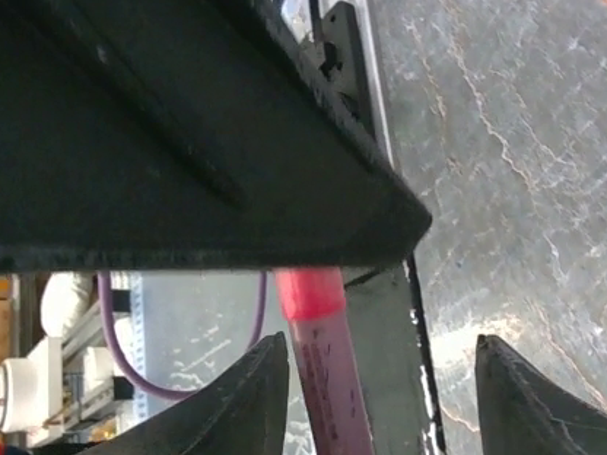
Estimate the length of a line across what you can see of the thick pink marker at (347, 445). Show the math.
True span ~ 1.0 cm
Endpoints: (318, 452), (370, 441)
Span in the image = sqrt((370 - 318)**2 + (452 - 441)**2) = 53 px
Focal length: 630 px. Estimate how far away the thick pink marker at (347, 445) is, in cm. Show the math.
Distance = focal length * true span / span in the image = 630 * 1.0 / 53 = 11.9 cm
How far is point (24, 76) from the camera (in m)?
0.082
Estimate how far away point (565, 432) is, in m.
0.088
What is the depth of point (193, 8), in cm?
9.3
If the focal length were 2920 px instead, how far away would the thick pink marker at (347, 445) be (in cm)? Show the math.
Distance = focal length * true span / span in the image = 2920 * 1.0 / 53 = 55.1 cm
